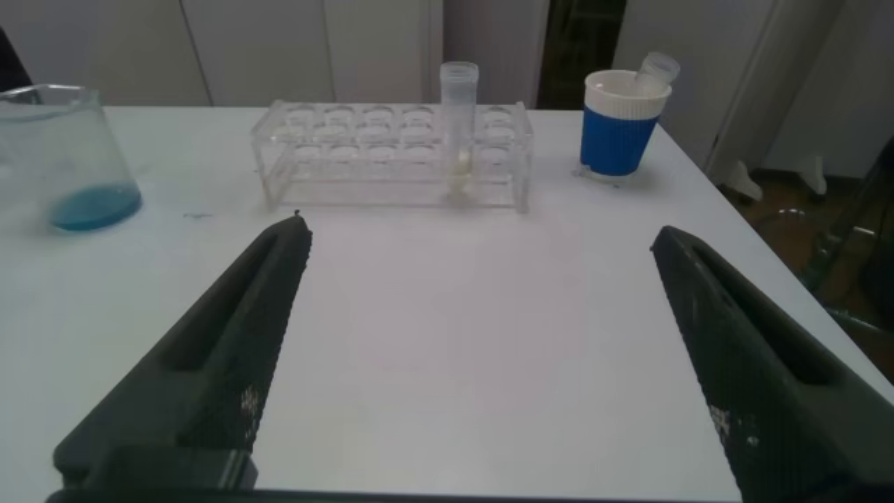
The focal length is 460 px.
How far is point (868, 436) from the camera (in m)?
0.066
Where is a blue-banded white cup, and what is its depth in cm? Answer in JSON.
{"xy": [625, 102], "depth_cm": 40.0}
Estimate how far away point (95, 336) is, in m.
0.298
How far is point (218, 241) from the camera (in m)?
0.378
